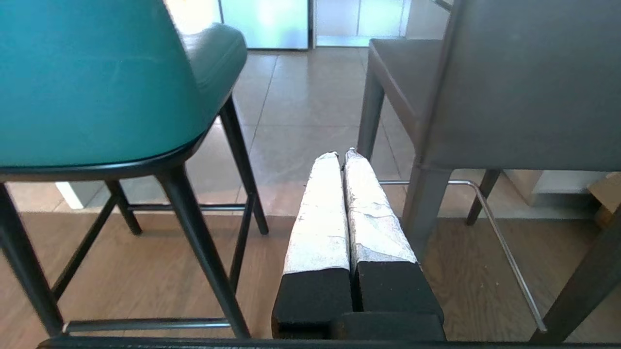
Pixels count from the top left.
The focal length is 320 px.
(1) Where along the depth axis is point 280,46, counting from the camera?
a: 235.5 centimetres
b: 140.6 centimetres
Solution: a
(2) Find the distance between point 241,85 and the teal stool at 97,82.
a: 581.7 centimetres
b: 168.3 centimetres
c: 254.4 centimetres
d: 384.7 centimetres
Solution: b
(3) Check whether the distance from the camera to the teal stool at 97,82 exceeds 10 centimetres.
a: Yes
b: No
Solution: a
